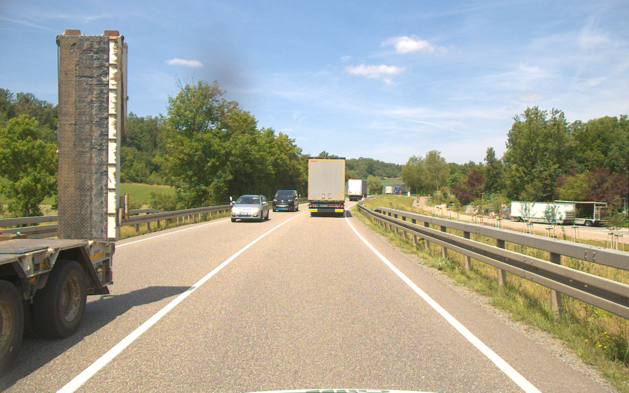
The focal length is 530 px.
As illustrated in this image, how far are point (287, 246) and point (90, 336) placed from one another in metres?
10.3

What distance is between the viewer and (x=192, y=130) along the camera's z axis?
5333 centimetres

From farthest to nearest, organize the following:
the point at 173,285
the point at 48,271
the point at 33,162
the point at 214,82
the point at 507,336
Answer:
the point at 33,162
the point at 214,82
the point at 173,285
the point at 507,336
the point at 48,271

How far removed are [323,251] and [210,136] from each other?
38353mm

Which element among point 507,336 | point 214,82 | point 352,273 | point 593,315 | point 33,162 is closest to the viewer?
point 507,336

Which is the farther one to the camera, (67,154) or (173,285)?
(67,154)

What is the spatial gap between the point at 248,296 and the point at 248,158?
1924 inches

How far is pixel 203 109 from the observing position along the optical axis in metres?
53.4

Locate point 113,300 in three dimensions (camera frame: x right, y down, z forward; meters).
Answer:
(-2.64, 1.30, 6.76)

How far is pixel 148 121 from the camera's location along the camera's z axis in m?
7.84

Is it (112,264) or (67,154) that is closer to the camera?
(112,264)

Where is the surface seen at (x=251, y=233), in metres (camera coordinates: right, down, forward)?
(-2.72, 1.54, 20.94)

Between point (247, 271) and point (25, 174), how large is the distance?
79.3 m

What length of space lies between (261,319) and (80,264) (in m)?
2.17

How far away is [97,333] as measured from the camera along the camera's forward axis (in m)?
5.84

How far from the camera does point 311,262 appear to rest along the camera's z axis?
40.3 ft

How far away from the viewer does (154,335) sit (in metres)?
5.82

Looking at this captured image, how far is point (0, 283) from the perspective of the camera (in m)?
4.25

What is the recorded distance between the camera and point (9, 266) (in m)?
4.36

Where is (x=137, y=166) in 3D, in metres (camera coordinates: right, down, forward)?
(-2.59, -0.37, 7.52)

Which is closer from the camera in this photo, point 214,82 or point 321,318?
point 321,318

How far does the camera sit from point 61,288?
207 inches

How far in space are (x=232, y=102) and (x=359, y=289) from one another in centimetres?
4813
